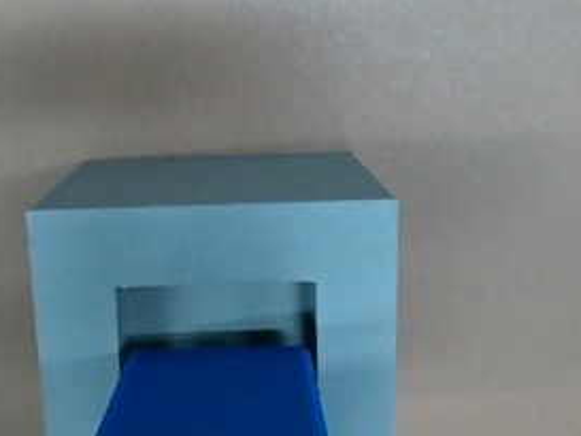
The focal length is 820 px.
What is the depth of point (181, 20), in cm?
26.6
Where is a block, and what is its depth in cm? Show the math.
Pixel: (262, 247)
Edge pixels: (37, 336), (394, 336)
Size in the image = 394 - 37 = 357 px
Physical size ≈ 8.9 cm
Depth = focal length × physical size / size in the image = 820 × 8.9 / 357 = 20.4 cm
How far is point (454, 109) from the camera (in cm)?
27.6
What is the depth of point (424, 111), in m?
0.275
